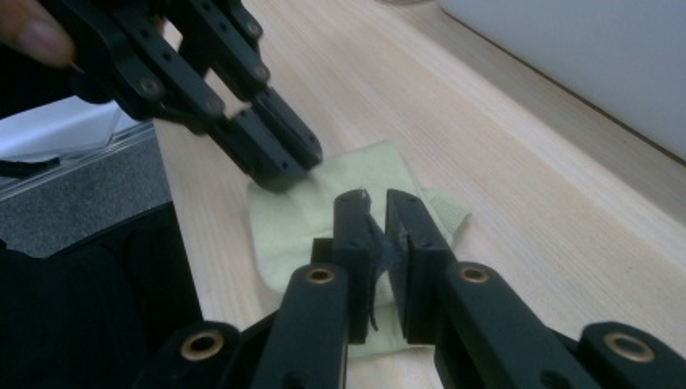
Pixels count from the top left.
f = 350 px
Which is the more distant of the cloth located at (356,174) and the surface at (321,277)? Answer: The cloth located at (356,174) is further.
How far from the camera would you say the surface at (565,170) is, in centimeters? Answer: Roughly 19 centimeters.
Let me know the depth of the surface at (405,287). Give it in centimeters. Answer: It's 7 centimeters away.
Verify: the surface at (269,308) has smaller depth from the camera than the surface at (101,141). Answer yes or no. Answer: Yes.
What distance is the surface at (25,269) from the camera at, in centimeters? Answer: Its depth is about 25 centimeters.
